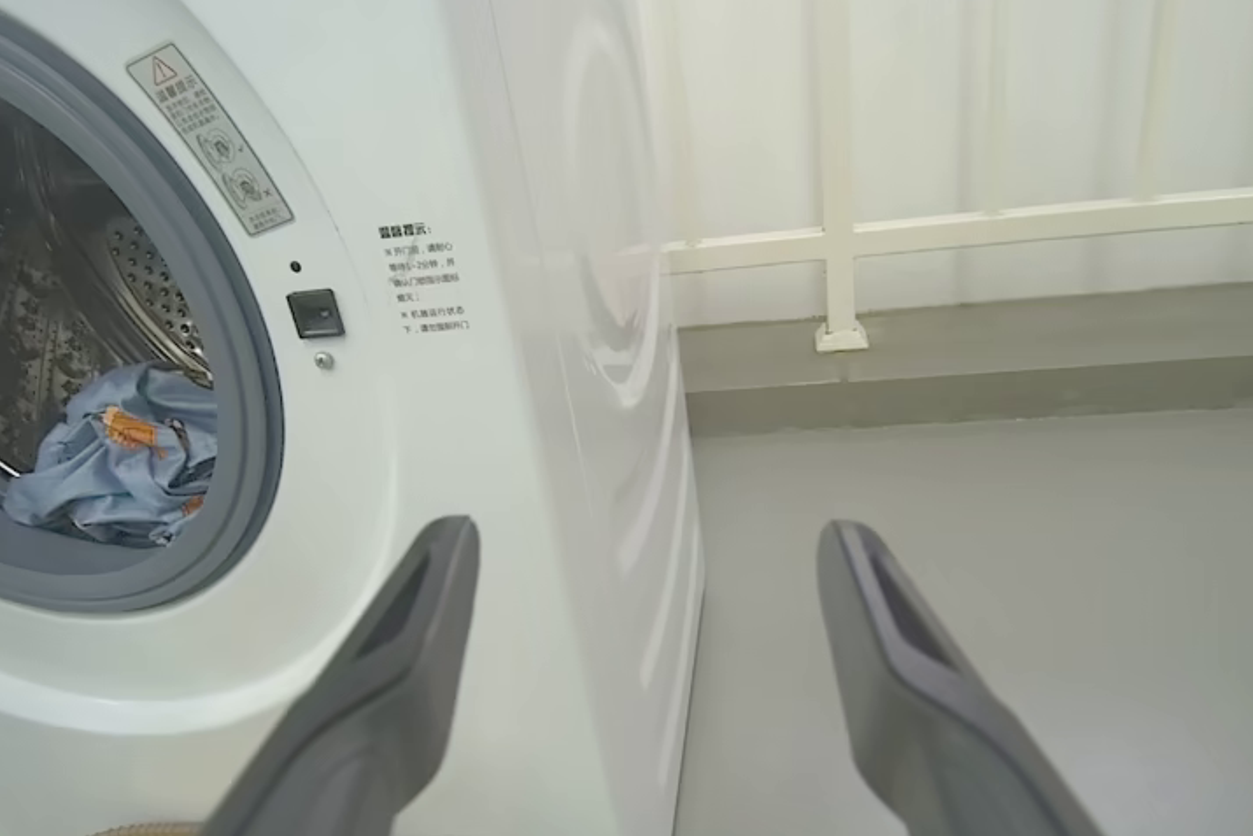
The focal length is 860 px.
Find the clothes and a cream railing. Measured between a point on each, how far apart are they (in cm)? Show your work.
Clothes: pixel (114, 474), depth ~ 52.9 cm
Cream railing: pixel (1080, 211), depth ~ 115.9 cm
Offset across the image ~ 100.9 cm
Depth offset = 115.9 - 52.9 = 63.0 cm
Total distance = sqrt(offset across the image**2 + depth offset**2) = sqrt(100.9**2 + 63.0**2) = 119.0 cm
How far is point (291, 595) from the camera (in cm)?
48.0
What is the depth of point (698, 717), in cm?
78.0
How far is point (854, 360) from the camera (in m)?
1.246
